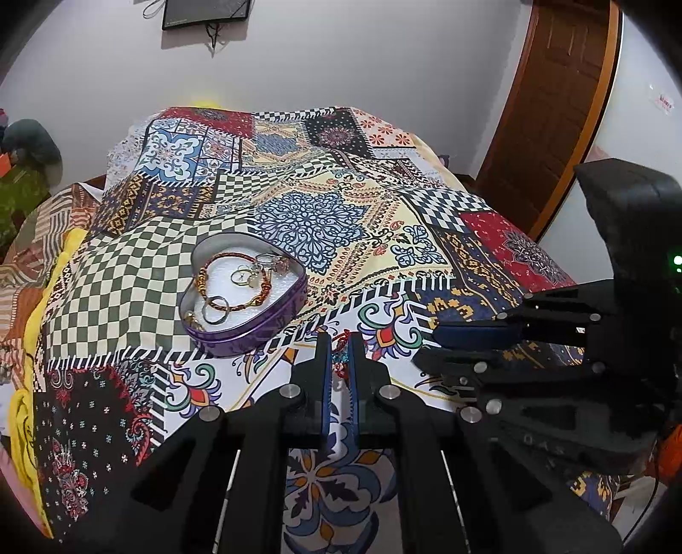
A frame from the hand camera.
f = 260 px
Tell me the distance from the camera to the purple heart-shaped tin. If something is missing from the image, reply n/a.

About 6.8 inches.

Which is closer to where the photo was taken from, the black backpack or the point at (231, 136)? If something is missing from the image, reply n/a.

n/a

